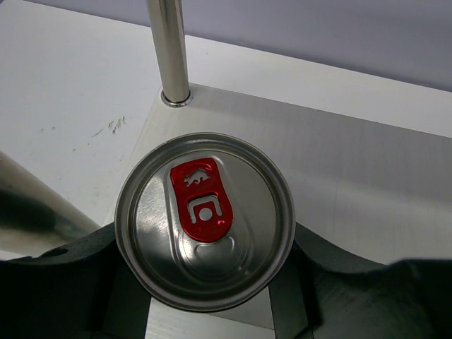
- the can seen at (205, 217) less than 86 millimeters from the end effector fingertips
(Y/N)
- Y
